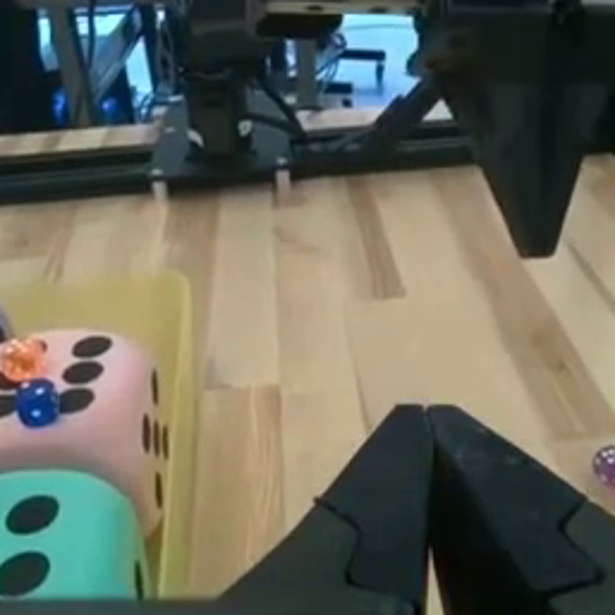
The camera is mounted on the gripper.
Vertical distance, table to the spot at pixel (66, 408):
85 mm
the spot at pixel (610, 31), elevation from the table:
222 mm
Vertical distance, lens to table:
283 mm
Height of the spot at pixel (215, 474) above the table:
0 mm
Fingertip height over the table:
207 mm
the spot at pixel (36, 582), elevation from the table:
86 mm
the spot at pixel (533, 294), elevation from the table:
0 mm
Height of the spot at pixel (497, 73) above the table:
212 mm
